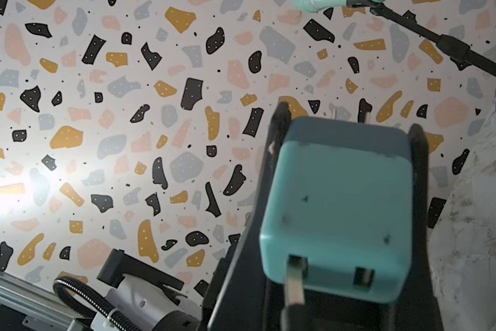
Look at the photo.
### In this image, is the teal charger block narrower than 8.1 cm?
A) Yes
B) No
A

